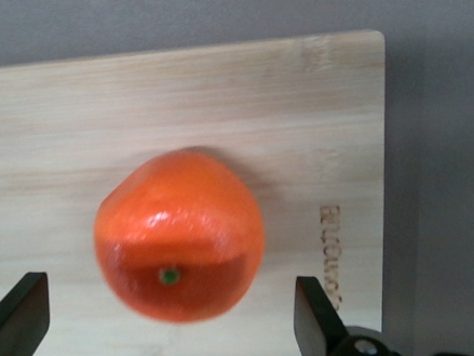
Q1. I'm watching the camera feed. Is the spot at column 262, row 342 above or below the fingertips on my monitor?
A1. Below

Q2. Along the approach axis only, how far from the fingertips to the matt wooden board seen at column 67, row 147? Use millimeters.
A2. 59mm

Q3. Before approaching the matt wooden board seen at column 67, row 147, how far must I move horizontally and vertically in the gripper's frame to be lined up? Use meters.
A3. Left by 0.058m / up by 0.054m

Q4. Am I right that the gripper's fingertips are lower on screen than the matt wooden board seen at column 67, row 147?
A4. Yes

